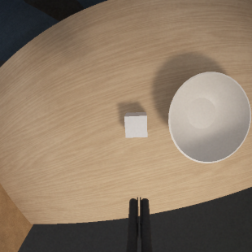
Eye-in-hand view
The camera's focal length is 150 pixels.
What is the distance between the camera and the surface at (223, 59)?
24.8 centimetres
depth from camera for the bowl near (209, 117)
27.9 centimetres
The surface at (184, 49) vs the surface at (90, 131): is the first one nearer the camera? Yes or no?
Yes
